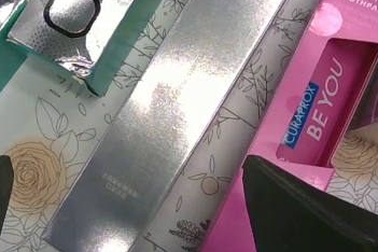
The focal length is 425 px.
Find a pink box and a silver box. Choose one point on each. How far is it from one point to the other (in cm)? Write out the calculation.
Pink box: at (334, 80), depth ≈ 19.7 cm
Silver box: at (178, 90), depth ≈ 18.5 cm
Offset in the image plane ≈ 7.5 cm
Depth offset = 19.7 - 18.5 = 1.2 cm
Total distance = √(offset in the image plane² + depth offset²) = √(7.5² + 1.2²) = 7.6 cm
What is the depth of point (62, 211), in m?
0.184
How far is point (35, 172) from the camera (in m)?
0.233
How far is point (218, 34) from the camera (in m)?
0.187
